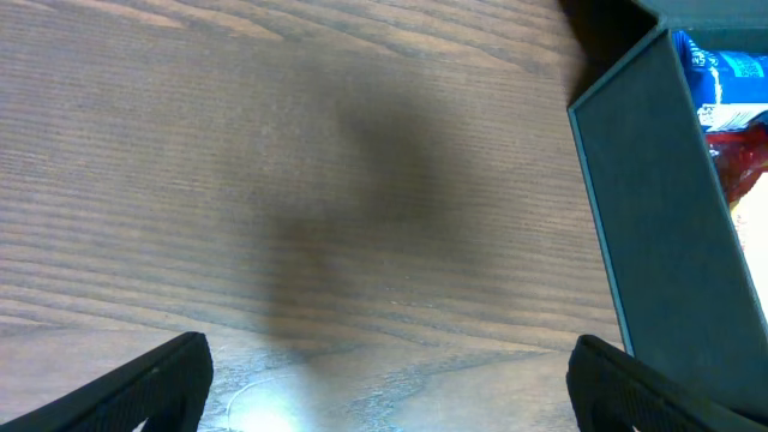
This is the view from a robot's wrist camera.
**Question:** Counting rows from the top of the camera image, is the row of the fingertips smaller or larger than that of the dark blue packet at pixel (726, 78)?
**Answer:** The row number is larger for the fingertips.

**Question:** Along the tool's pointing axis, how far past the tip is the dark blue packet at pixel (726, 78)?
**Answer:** 14.0 centimeters more.

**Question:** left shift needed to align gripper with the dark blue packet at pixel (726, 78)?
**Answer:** Nope.

